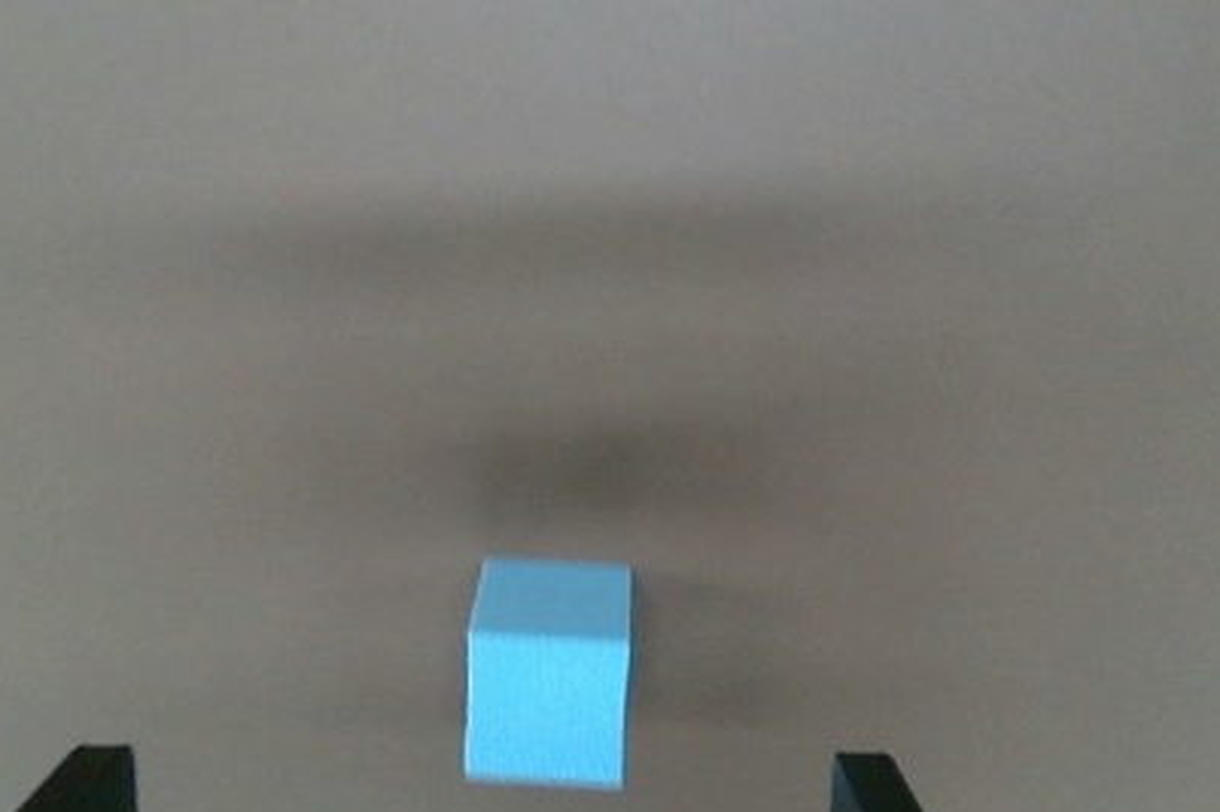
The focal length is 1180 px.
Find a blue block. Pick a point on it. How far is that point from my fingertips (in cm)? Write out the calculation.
Where the fingertips would meet: at (489, 775), depth ≈ 16.4 cm
Blue block: at (549, 649), depth ≈ 42.0 cm
Ahead = object depth - fingertip depth = 42.0 - 16.4 = 25.6 cm
Right of the fingertips ≈ 0.5 cm
Down from the fingertips ≈ 5.2 cm
Straight-line distance = sqrt(ahead^2 + right^2 + down^2) = sqrt(25.6^2 + 0.5^2 + 5.2^2) = 26.1 cm
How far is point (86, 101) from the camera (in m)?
0.431
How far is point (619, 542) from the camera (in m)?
0.470
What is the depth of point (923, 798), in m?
0.495
